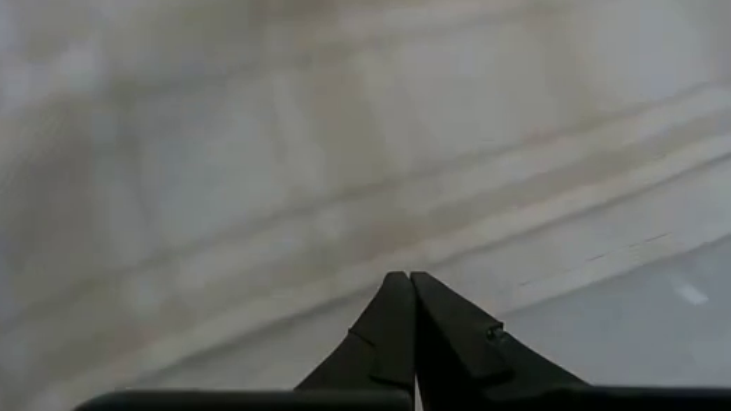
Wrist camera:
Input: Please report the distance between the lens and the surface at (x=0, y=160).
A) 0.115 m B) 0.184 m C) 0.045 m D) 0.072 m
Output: A
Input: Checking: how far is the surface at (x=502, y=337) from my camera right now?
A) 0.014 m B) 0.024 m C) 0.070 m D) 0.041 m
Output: C
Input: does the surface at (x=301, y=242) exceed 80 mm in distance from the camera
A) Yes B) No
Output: A
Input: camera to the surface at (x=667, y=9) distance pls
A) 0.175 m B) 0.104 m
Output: A
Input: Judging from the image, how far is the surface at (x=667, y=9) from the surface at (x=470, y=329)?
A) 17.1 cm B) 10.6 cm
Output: A
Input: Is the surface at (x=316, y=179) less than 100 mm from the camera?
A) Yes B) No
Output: B
